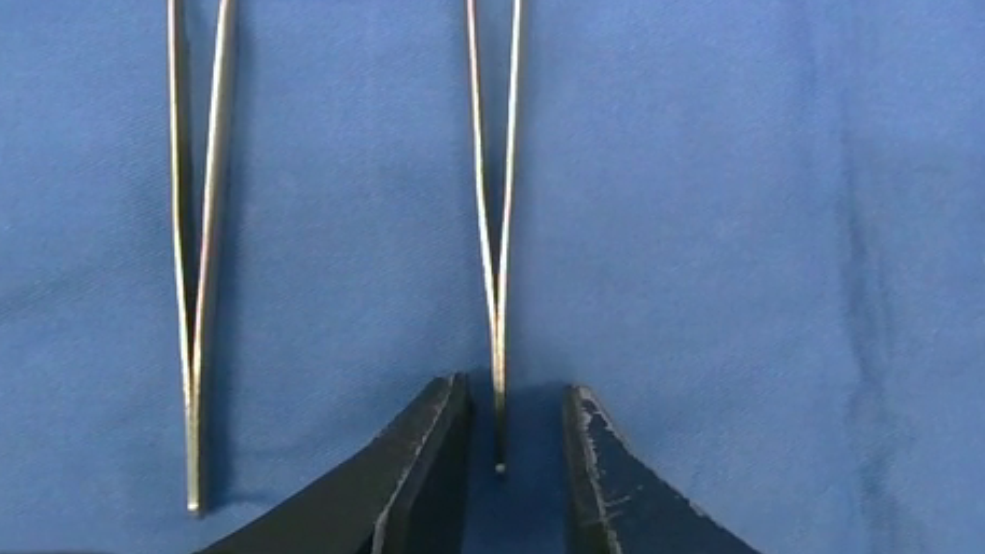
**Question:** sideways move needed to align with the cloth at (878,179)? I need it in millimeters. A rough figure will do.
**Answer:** 67 to the right

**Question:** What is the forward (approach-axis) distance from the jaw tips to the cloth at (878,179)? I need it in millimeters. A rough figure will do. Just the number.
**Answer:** 32

